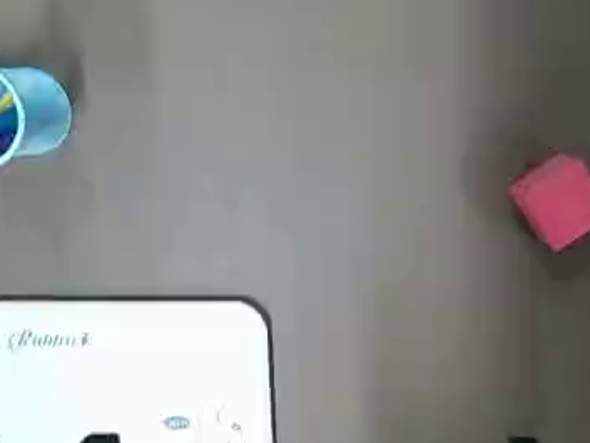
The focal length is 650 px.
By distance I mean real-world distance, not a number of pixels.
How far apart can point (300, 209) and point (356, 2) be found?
0.660ft

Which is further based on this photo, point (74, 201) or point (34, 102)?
point (74, 201)

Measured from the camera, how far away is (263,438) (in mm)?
692

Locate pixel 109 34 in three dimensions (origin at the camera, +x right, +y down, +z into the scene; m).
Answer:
(-0.173, -0.175, 0.627)

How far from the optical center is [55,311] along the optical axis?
0.688m

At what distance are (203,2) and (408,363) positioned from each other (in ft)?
1.329

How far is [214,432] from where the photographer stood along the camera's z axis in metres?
0.697

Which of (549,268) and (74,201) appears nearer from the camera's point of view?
(549,268)

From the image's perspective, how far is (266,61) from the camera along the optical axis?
0.615 metres

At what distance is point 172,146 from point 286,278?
17.0cm

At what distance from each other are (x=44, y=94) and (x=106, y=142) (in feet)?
0.234

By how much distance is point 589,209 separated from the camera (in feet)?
1.777

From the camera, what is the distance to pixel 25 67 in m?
0.628

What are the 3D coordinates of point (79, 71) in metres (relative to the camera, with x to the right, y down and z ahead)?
(-0.203, -0.143, 0.637)

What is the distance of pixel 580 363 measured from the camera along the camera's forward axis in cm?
63.7

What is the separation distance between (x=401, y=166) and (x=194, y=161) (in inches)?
7.91

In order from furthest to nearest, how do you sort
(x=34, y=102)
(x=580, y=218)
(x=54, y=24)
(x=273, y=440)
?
(x=273, y=440) → (x=54, y=24) → (x=34, y=102) → (x=580, y=218)

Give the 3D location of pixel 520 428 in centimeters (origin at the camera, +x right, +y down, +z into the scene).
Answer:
(23.7, 21.8, 65.8)

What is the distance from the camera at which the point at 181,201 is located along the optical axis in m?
0.652

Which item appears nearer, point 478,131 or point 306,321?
point 478,131

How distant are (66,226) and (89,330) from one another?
11.0 cm

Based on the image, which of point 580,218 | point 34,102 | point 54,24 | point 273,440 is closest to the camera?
point 580,218

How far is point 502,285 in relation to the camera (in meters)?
0.631
